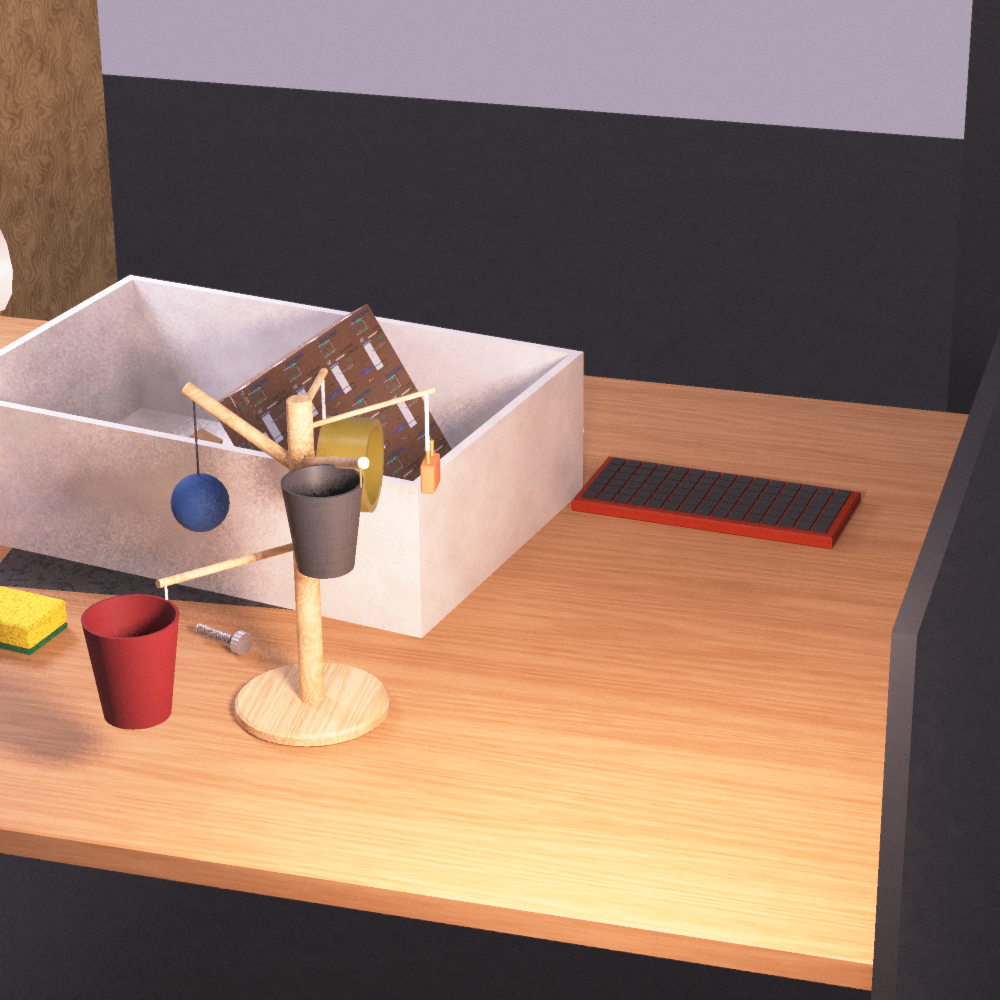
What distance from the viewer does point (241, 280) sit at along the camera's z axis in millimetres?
6301

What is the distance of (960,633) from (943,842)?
0.678 feet

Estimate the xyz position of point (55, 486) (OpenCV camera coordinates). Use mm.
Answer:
(-478, -15, 2953)

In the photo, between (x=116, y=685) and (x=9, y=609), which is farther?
(x=9, y=609)

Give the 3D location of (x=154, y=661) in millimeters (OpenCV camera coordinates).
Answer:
(-309, 144, 2453)

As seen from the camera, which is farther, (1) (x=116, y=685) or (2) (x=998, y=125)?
(2) (x=998, y=125)

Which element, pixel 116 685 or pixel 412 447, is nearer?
pixel 116 685

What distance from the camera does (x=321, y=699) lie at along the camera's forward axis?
2664 mm

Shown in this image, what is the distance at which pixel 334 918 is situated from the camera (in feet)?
12.850

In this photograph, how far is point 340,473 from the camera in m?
2.471

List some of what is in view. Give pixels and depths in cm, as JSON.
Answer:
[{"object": "cup", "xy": [133, 657], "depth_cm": 244.1}, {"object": "ball", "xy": [200, 502], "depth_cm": 261.7}]

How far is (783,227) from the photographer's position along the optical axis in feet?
21.632

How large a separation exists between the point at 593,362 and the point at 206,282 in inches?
39.79

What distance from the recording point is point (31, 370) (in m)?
3.134

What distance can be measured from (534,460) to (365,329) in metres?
0.267

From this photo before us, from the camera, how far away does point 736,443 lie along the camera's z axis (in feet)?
10.671

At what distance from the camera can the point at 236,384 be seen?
328.5 centimetres

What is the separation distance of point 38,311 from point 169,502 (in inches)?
76.74
